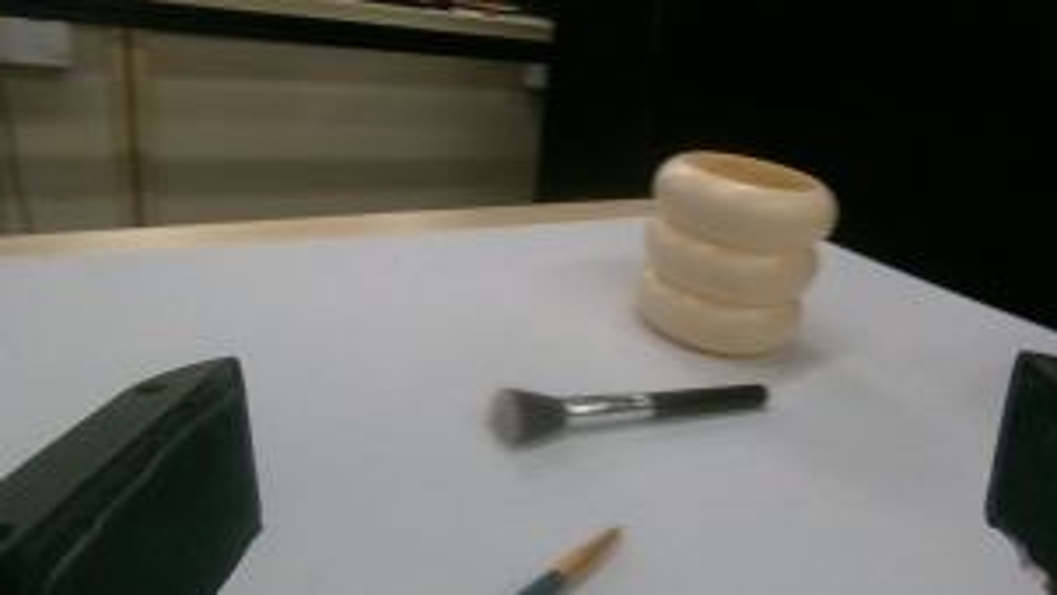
Judging by the image, how wide do you think the cream ribbed holder is?
0.095 m

Tell me which of the cream ribbed holder and the black-handled makeup brush is more distant from the lens.
the cream ribbed holder

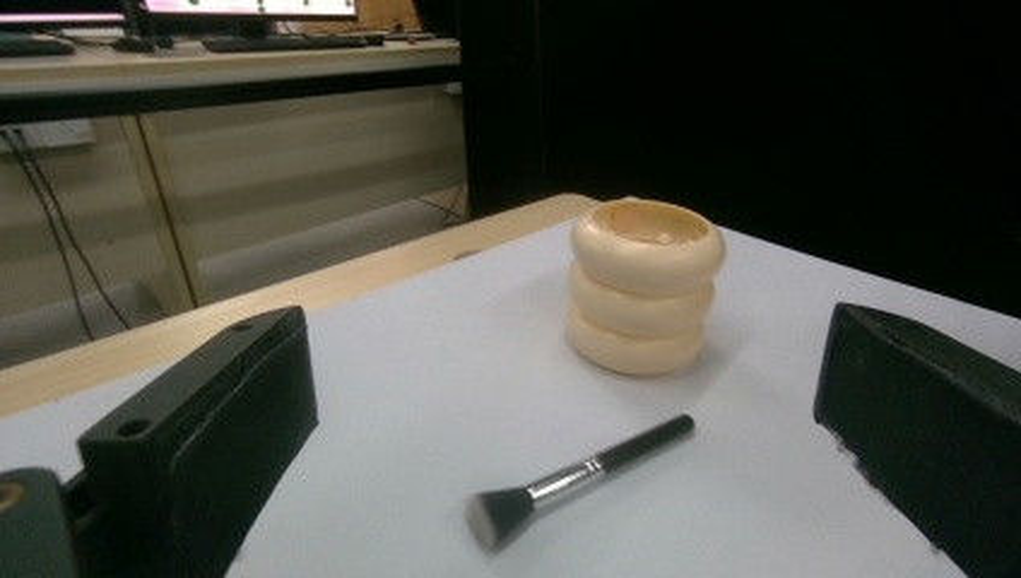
Tell me which of the cream ribbed holder and the black-handled makeup brush is more distant from the lens.
the cream ribbed holder

